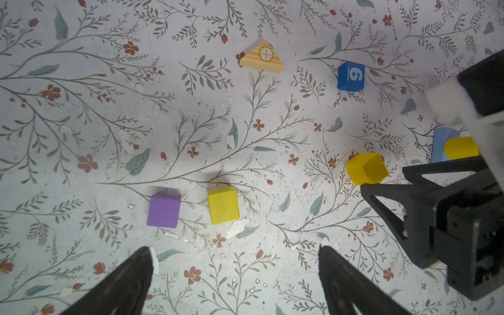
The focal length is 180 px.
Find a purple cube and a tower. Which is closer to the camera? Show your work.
Purple cube: pixel (163, 210), depth: about 18.8 cm
Tower: pixel (442, 147), depth: about 27.0 cm
Depths: 18.8 < 27.0
Closer: purple cube
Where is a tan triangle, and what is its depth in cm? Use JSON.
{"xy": [262, 57], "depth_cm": 21.3}
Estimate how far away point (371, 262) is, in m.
0.254
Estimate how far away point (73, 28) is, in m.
0.189
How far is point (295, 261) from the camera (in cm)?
23.2
